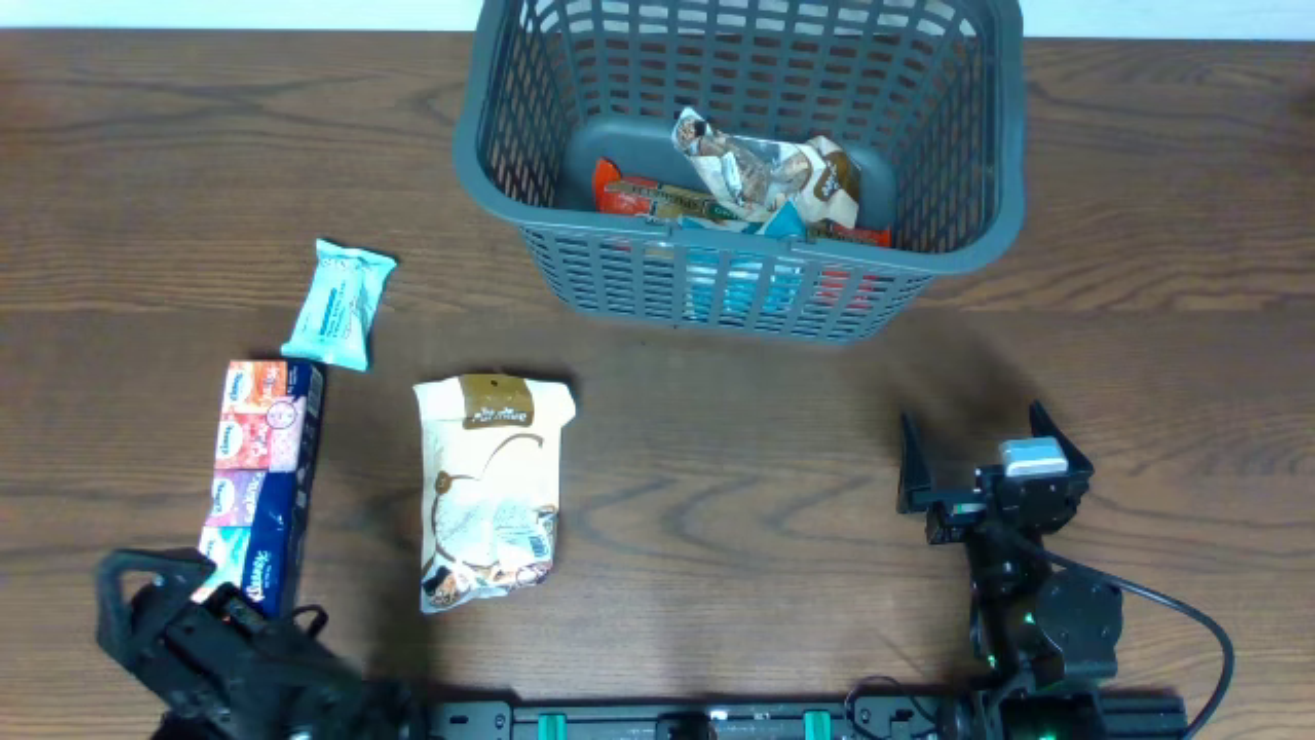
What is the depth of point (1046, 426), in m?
0.736
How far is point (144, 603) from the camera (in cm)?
50.2
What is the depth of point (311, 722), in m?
0.471
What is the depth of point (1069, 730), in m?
0.636
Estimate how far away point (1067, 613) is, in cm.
59.9
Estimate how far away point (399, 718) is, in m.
0.694
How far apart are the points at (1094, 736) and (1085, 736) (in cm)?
0.6
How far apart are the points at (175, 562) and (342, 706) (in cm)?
11.7
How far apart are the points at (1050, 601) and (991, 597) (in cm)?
9.9
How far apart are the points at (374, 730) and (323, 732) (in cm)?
15.5
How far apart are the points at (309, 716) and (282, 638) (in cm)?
5.5
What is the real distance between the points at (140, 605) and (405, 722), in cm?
25.1
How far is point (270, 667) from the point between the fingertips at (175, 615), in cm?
5.2
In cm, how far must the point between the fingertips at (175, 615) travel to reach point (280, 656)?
5.2
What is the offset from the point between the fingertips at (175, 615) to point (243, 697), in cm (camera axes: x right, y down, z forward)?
3.8, 3.4, -1.4
